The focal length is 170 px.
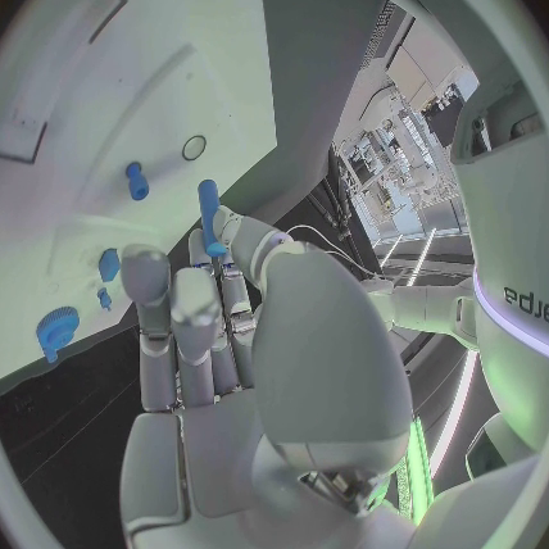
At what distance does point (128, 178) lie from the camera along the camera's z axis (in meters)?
0.10

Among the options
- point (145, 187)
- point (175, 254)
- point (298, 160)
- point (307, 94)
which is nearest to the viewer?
point (145, 187)

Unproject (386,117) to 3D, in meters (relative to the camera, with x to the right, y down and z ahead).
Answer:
(1.492, -1.692, 1.683)

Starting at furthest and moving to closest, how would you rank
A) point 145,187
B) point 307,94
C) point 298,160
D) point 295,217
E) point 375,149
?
point 375,149 > point 295,217 > point 298,160 > point 307,94 > point 145,187

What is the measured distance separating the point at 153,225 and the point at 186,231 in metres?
0.08

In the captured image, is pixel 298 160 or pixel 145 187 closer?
pixel 145 187

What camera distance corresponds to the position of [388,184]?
325.7cm

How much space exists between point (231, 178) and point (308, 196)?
49.6 centimetres

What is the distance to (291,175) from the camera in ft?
1.21

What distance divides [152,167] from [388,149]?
3999 mm

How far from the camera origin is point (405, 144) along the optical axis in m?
1.84

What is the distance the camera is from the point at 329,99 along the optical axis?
199 mm

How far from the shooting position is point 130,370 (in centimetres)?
61.0

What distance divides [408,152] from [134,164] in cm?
307.1

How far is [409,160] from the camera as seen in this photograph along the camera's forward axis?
1946 millimetres

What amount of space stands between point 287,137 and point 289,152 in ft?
0.14

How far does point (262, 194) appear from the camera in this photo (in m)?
0.34

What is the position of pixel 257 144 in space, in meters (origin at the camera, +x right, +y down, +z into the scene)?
(-0.021, -0.130, 0.193)

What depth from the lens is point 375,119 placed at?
6.026 feet

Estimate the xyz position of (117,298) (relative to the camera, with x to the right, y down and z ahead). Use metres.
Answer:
(-0.243, 0.027, 0.202)

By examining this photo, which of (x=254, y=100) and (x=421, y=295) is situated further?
(x=421, y=295)

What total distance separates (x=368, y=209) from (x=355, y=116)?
1965mm

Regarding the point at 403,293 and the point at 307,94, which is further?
the point at 403,293
